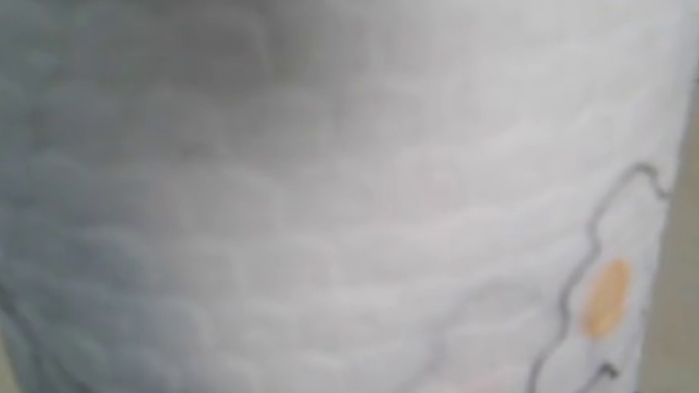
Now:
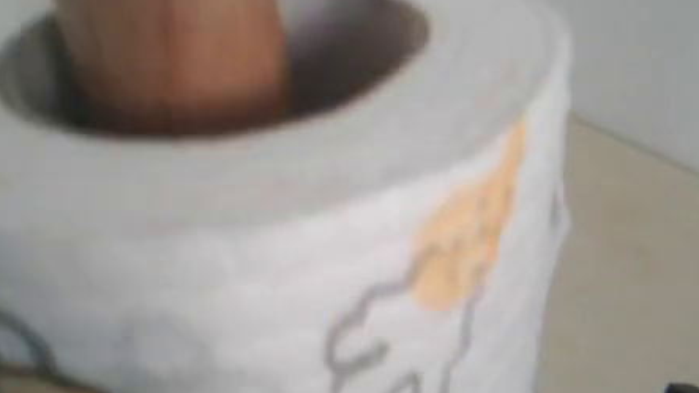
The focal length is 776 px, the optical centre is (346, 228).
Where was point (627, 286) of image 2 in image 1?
[691, 218]
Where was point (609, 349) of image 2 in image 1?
[672, 284]
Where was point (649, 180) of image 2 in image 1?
out of view
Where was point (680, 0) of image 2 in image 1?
out of view
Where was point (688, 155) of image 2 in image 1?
out of view
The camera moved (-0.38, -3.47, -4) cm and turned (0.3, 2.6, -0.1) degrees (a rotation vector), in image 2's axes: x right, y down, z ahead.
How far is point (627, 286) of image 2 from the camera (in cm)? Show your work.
In image 1: (691, 218)
Lens distortion: small
Corrected for the turn = (691, 218) rotated by (-0.3, -2.6, 0.1) degrees = (650, 223)
Shift in y = 223 - 286 = -63 px
Pixels from centre = 223 - 228 = -5 px
Depth = (focal length * move down - pixels from centre * move ahead) / shift = (776 * (-3.47) - (-5) * (-4)) / (-63) = (-2692.72 - 20) / (-63) = -2712.72 / (-63) = 43.1 cm
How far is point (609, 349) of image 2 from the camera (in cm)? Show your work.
In image 1: (672, 284)
Lens distortion: small
Corrected for the turn = (672, 284) rotated by (-0.3, -2.6, 0.1) degrees = (631, 288)
Shift in y = 288 - 349 = -61 px
Pixels from centre = 288 - 228 = 60 px
Depth = (focal length * move down - pixels from centre * move ahead) / shift = (776 * (-3.47) - 60 * (-4)) / (-61) = (-2692.72 - (-240)) / (-61) = -2452.72 / (-61) = 40.2 cm
